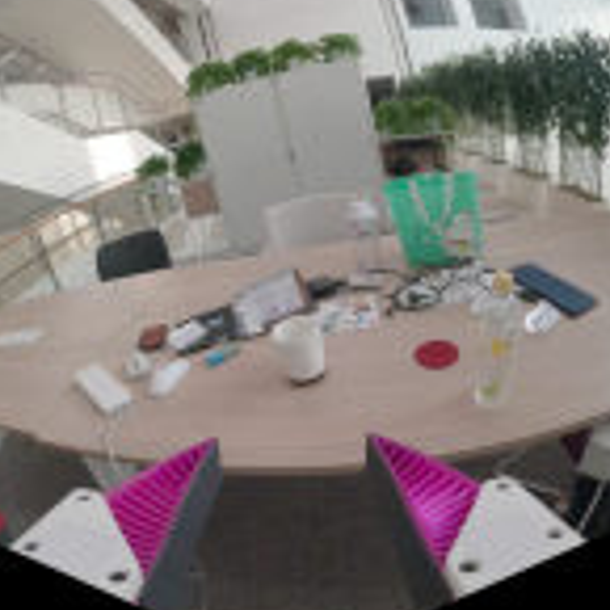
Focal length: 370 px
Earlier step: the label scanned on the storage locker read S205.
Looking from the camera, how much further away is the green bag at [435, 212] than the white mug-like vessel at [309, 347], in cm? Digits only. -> 31
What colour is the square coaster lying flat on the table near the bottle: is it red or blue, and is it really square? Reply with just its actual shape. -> Round
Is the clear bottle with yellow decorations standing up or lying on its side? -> The bottle is standing upright on the table.
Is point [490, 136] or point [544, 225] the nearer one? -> point [544, 225]
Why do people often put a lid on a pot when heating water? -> A lid traps heat and steam, so the water boils faster.
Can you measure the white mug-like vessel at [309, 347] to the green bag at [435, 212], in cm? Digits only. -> 57
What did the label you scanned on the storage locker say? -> The storage locker's label read S205.
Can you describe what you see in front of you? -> A wooden table in a bright indoor space holds assorted items such as a cup, a bottle, a bag and cables, with leafy plants and a pale cabinet behind it.
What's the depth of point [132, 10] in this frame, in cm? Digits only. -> 453
